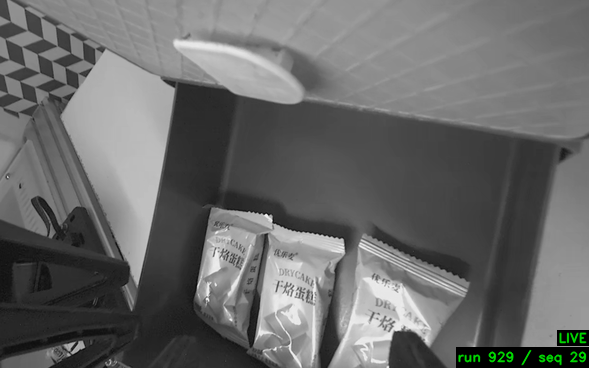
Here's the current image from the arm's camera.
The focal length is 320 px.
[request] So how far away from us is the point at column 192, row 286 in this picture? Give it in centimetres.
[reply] about 23.6 cm
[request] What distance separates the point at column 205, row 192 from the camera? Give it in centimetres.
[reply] about 23.5 cm
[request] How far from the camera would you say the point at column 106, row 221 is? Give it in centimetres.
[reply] about 37.6 cm
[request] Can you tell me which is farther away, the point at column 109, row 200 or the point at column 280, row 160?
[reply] the point at column 109, row 200
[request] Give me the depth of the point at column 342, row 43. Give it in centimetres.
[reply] about 7.9 cm
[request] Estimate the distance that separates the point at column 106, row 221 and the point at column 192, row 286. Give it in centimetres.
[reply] about 21.3 cm
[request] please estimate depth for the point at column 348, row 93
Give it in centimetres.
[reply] about 11.5 cm
